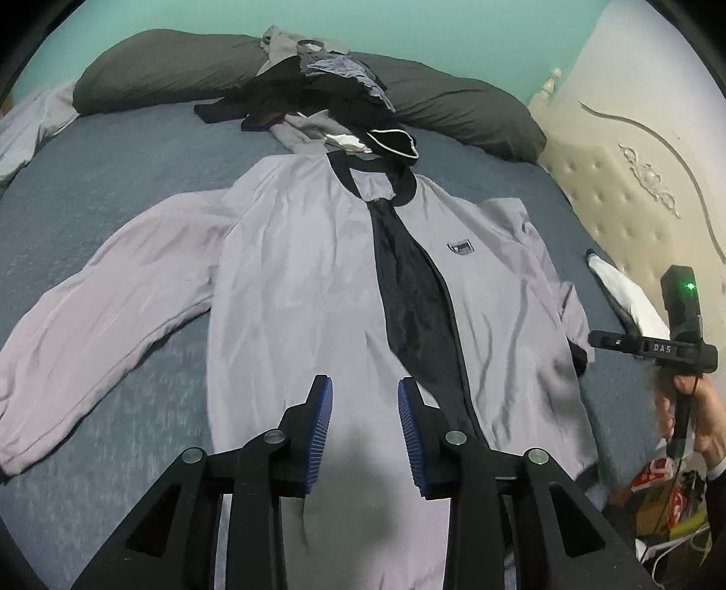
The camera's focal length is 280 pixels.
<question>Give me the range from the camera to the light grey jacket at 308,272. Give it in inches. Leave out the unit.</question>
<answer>12</answer>
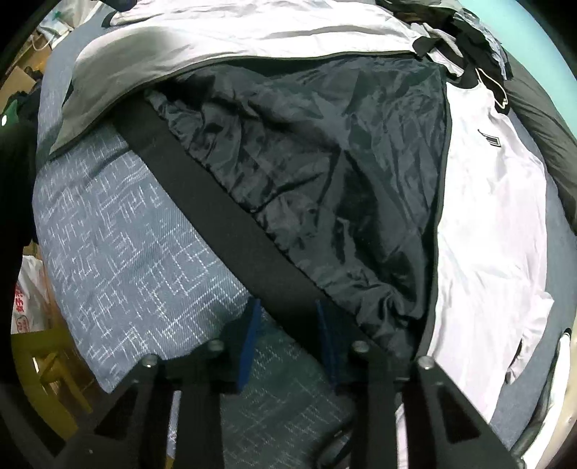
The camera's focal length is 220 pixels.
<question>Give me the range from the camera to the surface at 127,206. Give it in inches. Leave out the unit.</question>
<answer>5</answer>
